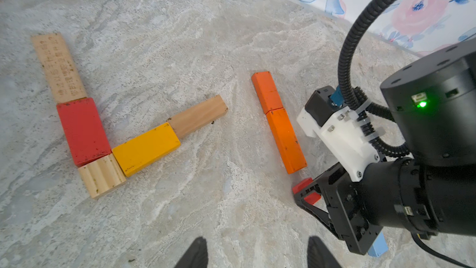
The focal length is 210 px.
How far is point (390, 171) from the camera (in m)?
0.18
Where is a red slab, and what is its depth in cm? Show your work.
Pixel: (78, 113)
Edge pixels: (74, 100), (94, 160)
Apparent size = sqrt((94 - 74)**2 + (160 - 100)**2) = 63 px
Real size ~ 6.0 cm
Distance = focal length * real size / apparent size = 210 * 6.0 / 63 = 20.0 cm
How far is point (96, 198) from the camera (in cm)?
19.8
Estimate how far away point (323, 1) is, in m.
0.50
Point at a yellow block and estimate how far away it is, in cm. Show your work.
Pixel: (141, 151)
Edge pixels: (139, 135), (154, 161)
Apparent size = sqrt((154 - 139)**2 + (161 - 135)**2) = 30 px
Real size ~ 3.1 cm
Distance = focal length * real size / apparent size = 210 * 3.1 / 30 = 21.7 cm
